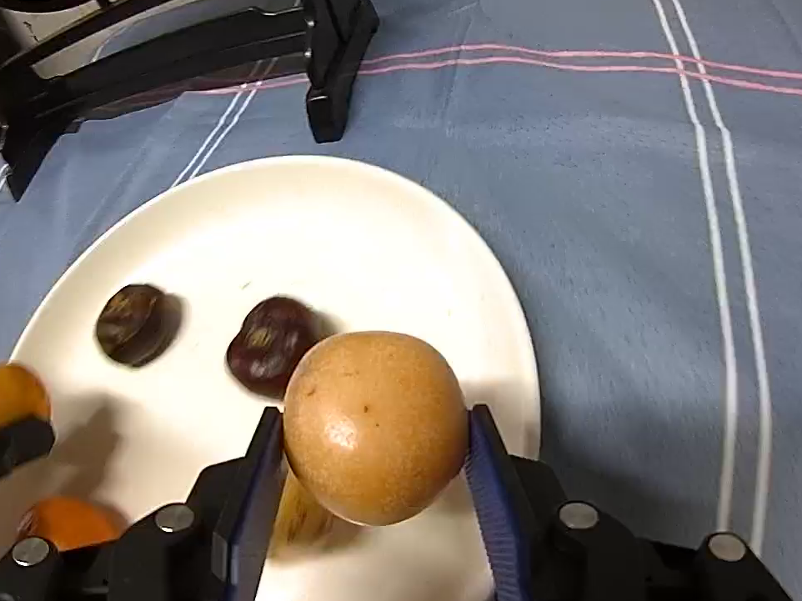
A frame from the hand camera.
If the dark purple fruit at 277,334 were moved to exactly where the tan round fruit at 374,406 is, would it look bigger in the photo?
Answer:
yes
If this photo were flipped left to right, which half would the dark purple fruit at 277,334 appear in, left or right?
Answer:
right
